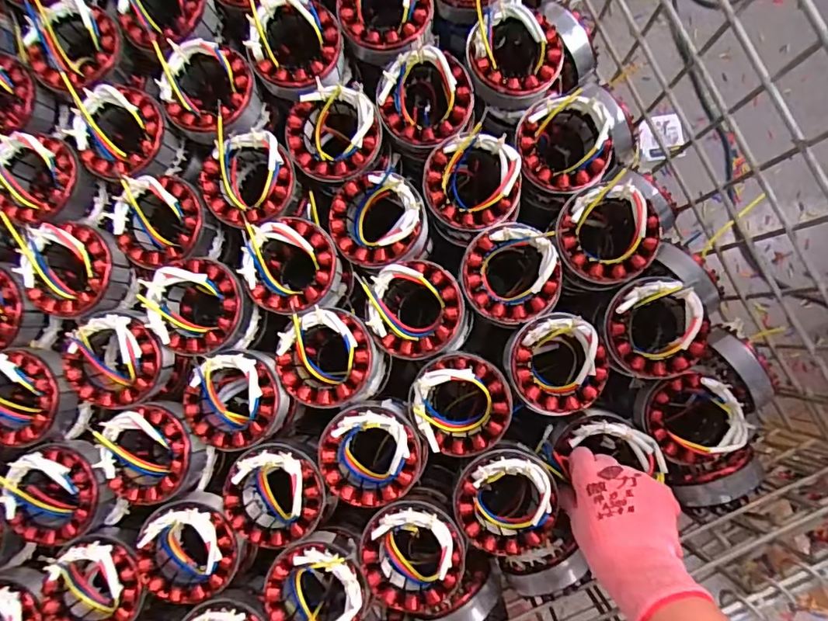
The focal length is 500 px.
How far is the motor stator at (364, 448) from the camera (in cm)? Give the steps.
Endpoints: (316, 454), (426, 454)
True size ≈ 9.6 cm
Size in the image = 426 - 316 = 110 px
Depth = focal length · true size / size in the image = 500 · 9.6 / 110 = 43.6 cm
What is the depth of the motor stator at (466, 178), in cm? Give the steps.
Endpoints: (467, 132), (466, 245)
True size ≈ 10.7 cm
Size in the image = √((467 - 466)² + (245 - 132)²) = 113 px
Depth = focal length · true size / size in the image = 500 · 10.7 / 113 = 47.3 cm
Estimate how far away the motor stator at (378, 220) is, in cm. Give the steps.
Endpoints: (328, 220), (428, 220)
True size ≈ 9.1 cm
Size in the image = 428 - 328 = 100 px
Depth = focal length · true size / size in the image = 500 · 9.1 / 100 = 45.5 cm
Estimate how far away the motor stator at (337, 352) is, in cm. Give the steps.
Endpoints: (274, 358), (384, 358)
True size ≈ 10.0 cm
Size in the image = 384 - 274 = 110 px
Depth = focal length · true size / size in the image = 500 · 10.0 / 110 = 45.5 cm
